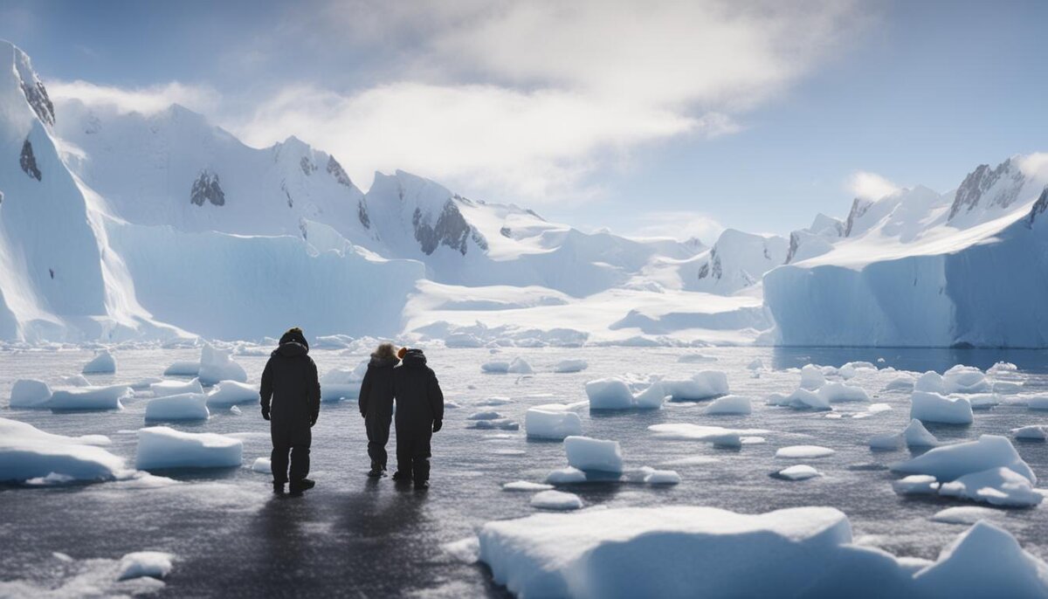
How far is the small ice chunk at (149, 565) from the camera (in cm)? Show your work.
Edge pixels: (118, 567), (173, 566)
True size: about 35.2 cm
Size in the image = sqrt((173 - 118)^2 + (567 - 566)^2) = 55 px
Focal length: about 850 px
Distance = focal length * true size / size in the image = 850 * 35.2 / 55 = 544.0 cm
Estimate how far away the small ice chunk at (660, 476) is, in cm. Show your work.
Edge pixels: (643, 478), (681, 478)
True size: about 39.8 cm
Size in the image = 681 - 643 = 38 px
Distance = focal length * true size / size in the image = 850 * 39.8 / 38 = 890.3 cm
